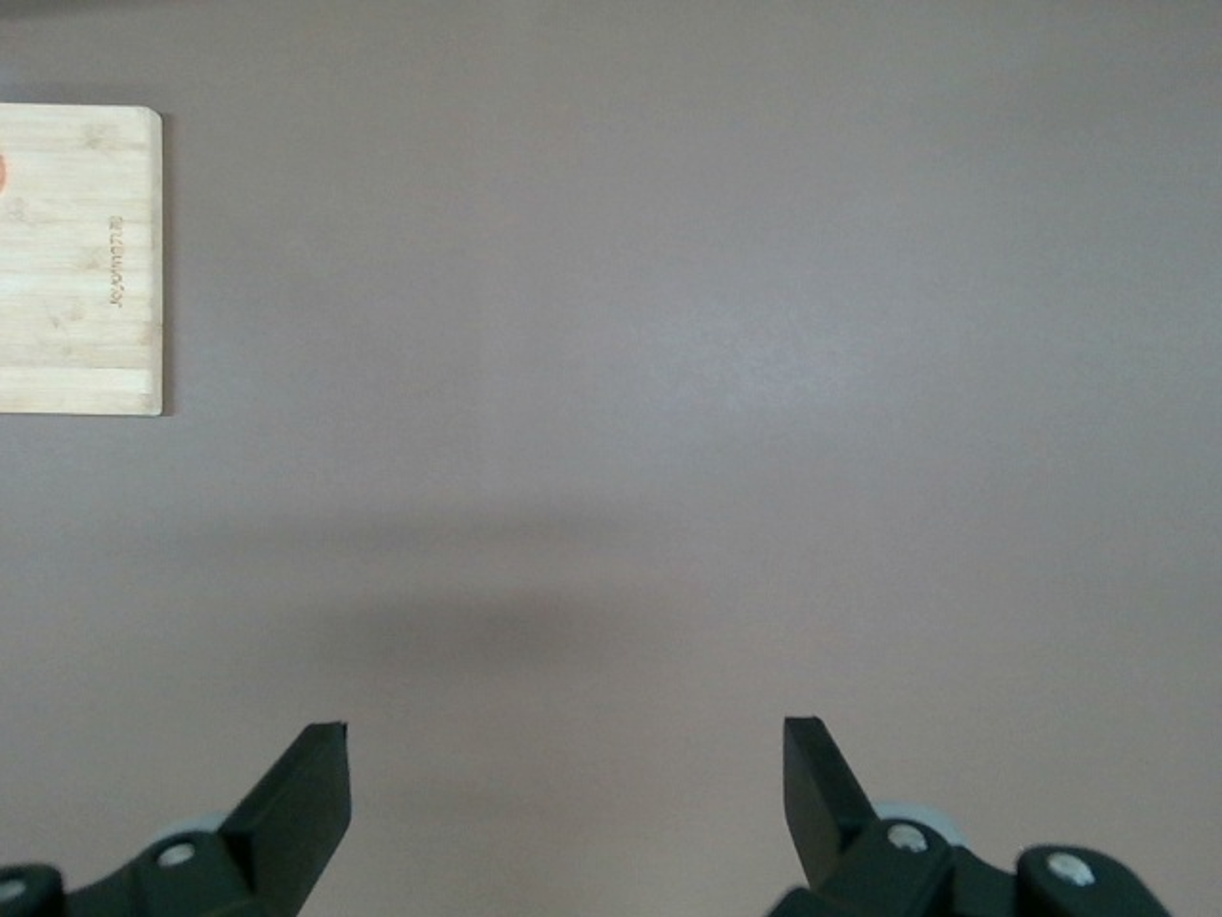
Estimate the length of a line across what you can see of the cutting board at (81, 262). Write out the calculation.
Real span: about 23.3 cm
Edges: (81, 107), (81, 413)
Span in the image = 413 - 107 = 306 px
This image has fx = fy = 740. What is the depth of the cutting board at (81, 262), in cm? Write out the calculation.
Distance from the camera = focal length * real span / span in the image = 740 * 23.3 / 306 = 56.3 cm
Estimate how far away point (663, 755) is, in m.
0.59
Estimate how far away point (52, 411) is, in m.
0.57
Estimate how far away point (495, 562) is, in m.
0.58
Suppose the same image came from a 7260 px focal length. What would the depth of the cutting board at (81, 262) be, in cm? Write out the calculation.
Distance from the camera = focal length * real span / span in the image = 7260 * 23.3 / 306 = 552.8 cm
